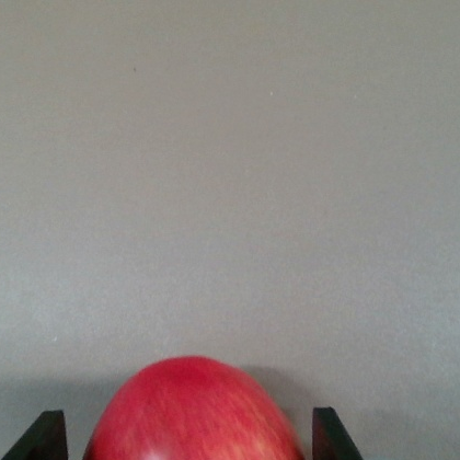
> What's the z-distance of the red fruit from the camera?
approx. 11.9 centimetres
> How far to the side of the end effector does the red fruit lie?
right by 0.3 centimetres
